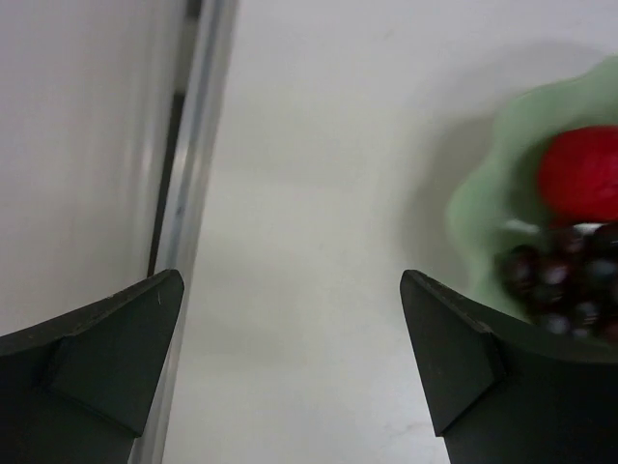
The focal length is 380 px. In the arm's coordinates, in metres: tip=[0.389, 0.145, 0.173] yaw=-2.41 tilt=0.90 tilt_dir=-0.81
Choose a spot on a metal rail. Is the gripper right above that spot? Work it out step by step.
Metal rail: pixel (188, 193)
Going straight down, the gripper lands at: (305, 262)
Error right in the image ≈ -0.096 m
Error up in the image ≈ 0.058 m
Image right, in the arm's axes = (cos(yaw), sin(yaw)) = (cos(-2.41), sin(-2.41)) = (-0.744, -0.668)
Image up, in the arm's axes = (-sin(yaw), cos(yaw)) = (0.668, -0.744)
Move = error right × image right + error up × image up = -0.096 × (-0.744, -0.668) + 0.058 × (0.668, -0.744) = (0.110, 0.021) m
New position = tip + move = (0.389, 0.145) + (0.110, 0.021) = (0.499, 0.166) m
Distance to move = √(0.110² + 0.021²) = 0.112 m
Lined up (within 0.02 m)? 0.112 ≥ 0.02, so no
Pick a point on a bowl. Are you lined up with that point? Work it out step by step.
Bowl: pixel (480, 208)
Going straight down, the gripper lands at: (305, 262)
Error right in the image ≈ 0.128 m
Error up in the image ≈ 0.039 m
Image right, in the arm's axes = (cos(yaw), sin(yaw)) = (cos(-2.41), sin(-2.41)) = (-0.744, -0.668)
Image up, in the arm's axes = (-sin(yaw), cos(yaw)) = (0.668, -0.744)
Move = error right × image right + error up × image up = 0.128 × (-0.744, -0.668) + 0.039 × (0.668, -0.744) = (-0.069, -0.115) m
New position = tip + move = (0.389, 0.145) + (-0.069, -0.115) = (0.320, 0.030) m
Distance to move = √((-0.069)² + (-0.115)²) = 0.134 m
Lined up (within 0.02 m)? 0.134 ≥ 0.02, so no
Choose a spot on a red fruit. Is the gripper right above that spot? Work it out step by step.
Red fruit: pixel (579, 174)
Going straight down, the gripper lands at: (305, 262)
Error right in the image ≈ 0.176 m
Error up in the image ≈ 0.057 m
Image right, in the arm's axes = (cos(yaw), sin(yaw)) = (cos(-2.41), sin(-2.41)) = (-0.744, -0.668)
Image up, in the arm's axes = (-sin(yaw), cos(yaw)) = (0.668, -0.744)
Move = error right × image right + error up × image up = 0.176 × (-0.744, -0.668) + 0.057 × (0.668, -0.744) = (-0.093, -0.160) m
New position = tip + move = (0.389, 0.145) + (-0.093, -0.160) = (0.296, -0.015) m
Distance to move = √((-0.093)² + (-0.160)²) = 0.185 m
Lined up (within 0.02 m)? 0.185 ≥ 0.02, so no
